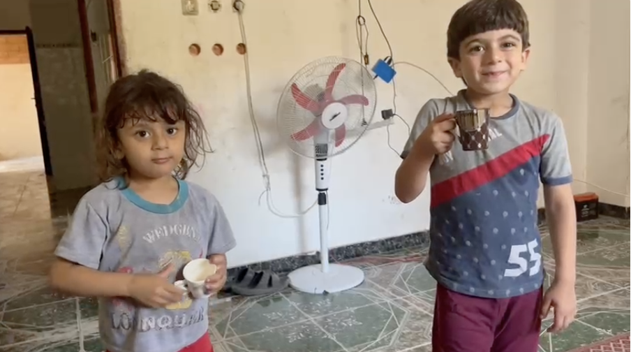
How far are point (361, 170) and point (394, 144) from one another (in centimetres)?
24

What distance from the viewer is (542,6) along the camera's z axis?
3.42 metres

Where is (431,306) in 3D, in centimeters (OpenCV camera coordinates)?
(47, 54, 237)

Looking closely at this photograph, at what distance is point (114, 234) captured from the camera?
105 cm

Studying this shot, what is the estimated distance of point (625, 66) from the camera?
135 inches

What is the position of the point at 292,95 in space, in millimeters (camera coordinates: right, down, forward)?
(-98, -347, 2496)

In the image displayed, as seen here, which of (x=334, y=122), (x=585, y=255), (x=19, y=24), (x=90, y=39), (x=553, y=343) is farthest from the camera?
(x=19, y=24)

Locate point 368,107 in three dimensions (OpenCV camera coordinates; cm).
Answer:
(24, -31, 262)

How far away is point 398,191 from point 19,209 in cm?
495

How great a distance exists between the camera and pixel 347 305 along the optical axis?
2424 millimetres

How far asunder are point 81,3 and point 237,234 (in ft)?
5.79

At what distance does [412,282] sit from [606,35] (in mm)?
2079

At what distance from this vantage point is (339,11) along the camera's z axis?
2854 mm

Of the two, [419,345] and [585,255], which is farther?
[585,255]

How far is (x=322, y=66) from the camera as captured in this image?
8.16 feet

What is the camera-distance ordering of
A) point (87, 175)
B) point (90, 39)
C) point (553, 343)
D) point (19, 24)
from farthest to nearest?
point (19, 24), point (87, 175), point (90, 39), point (553, 343)

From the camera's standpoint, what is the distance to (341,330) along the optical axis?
2.19 metres

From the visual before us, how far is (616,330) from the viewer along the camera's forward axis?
2.07m

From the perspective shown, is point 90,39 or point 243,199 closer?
point 243,199

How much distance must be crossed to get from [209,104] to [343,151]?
65 centimetres

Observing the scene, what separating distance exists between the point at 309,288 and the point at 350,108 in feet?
2.70

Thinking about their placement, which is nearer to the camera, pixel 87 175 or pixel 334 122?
pixel 334 122

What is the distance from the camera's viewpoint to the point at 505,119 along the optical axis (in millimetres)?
1160
